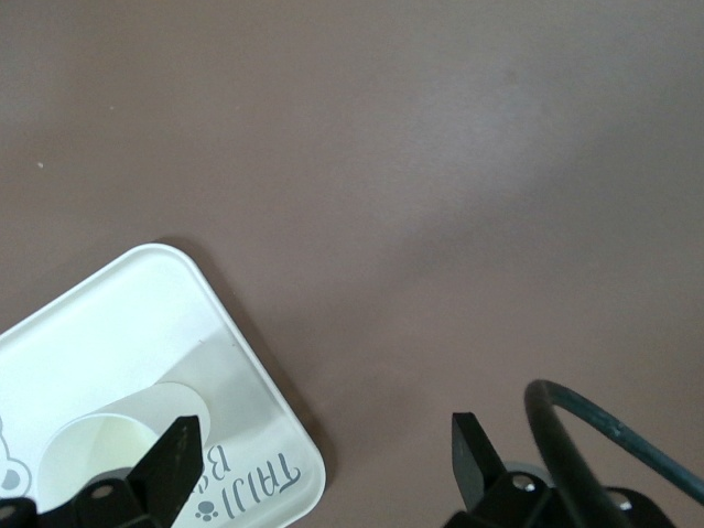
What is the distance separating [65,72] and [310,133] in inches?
6.95

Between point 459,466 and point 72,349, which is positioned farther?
point 72,349

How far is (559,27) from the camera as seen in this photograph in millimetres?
291

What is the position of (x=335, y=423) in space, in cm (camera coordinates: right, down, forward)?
(-1.2, 11.5, 30.6)

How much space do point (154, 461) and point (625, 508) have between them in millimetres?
117

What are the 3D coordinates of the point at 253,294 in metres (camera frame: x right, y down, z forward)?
(-0.069, 0.022, 0.302)

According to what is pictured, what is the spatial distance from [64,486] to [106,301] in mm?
117

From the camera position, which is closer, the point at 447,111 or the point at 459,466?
the point at 459,466

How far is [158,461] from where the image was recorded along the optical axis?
0.389 feet

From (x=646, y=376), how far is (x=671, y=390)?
21mm

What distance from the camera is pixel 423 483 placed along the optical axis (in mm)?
307

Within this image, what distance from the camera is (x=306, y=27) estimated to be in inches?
11.55

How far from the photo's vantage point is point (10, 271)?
30.3 cm

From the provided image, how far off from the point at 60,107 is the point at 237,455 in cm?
27.7

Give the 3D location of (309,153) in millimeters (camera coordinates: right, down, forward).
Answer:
(-30, -77, 297)

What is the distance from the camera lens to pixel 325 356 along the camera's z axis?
0.304 meters

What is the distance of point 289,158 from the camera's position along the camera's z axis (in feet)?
0.976

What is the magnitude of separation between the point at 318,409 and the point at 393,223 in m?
0.143

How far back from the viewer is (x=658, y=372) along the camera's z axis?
11.84 inches

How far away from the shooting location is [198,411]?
0.973 ft

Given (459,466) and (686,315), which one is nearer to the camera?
(459,466)
